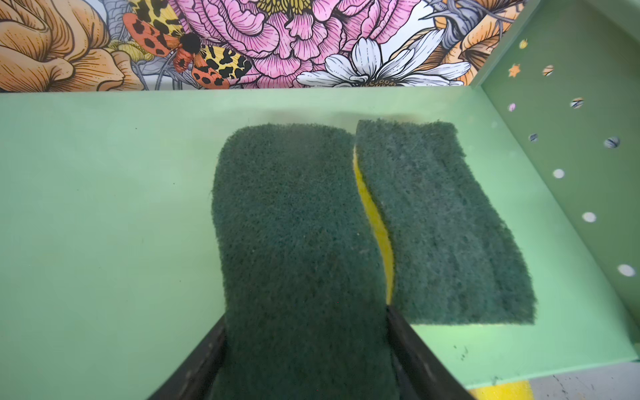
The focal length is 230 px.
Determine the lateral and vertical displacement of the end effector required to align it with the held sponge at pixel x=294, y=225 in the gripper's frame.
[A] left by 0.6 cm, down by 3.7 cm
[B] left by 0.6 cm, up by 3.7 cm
B
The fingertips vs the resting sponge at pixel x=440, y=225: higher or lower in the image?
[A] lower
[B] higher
A
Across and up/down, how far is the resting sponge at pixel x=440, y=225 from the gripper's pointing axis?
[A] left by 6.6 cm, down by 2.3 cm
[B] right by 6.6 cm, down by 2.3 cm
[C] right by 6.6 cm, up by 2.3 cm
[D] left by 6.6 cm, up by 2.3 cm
C
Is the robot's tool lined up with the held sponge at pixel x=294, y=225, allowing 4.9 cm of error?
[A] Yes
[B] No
A
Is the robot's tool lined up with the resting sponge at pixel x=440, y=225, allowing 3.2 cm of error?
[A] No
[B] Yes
A
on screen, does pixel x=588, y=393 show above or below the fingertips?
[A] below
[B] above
A
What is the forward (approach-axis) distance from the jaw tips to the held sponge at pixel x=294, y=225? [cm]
1.4 cm
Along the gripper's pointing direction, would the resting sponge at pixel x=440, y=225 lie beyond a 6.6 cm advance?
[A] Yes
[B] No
B
